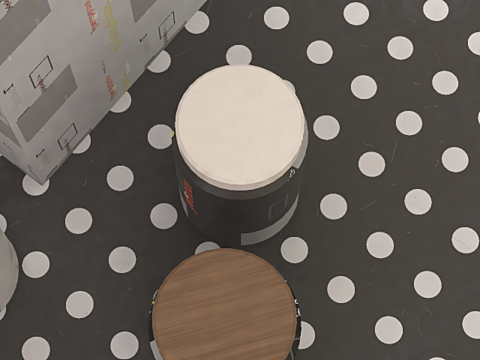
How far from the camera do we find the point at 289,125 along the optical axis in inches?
24.85

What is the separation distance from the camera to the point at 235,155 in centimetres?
62.5

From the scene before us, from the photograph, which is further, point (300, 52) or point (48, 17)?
point (300, 52)

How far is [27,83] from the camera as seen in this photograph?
629 millimetres

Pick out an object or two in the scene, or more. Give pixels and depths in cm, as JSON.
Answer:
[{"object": "jar", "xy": [239, 153], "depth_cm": 62.6}]

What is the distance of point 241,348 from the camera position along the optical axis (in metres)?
0.593

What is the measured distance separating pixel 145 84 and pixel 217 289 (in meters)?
0.220

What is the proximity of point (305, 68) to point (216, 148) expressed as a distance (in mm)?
175

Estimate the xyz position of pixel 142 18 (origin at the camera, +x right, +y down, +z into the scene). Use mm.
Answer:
(-63, -104, 713)

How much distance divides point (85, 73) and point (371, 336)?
0.816 ft

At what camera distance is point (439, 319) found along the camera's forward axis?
72.3 centimetres

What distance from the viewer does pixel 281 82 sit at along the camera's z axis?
0.640 meters

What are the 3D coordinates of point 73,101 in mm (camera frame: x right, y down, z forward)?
(-105, -50, 704)

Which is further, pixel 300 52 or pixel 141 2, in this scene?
pixel 300 52

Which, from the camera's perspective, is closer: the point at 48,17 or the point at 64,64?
the point at 48,17

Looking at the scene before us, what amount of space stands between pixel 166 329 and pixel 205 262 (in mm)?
43

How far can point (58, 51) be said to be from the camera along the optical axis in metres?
0.637

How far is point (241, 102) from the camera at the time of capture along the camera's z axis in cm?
63.6
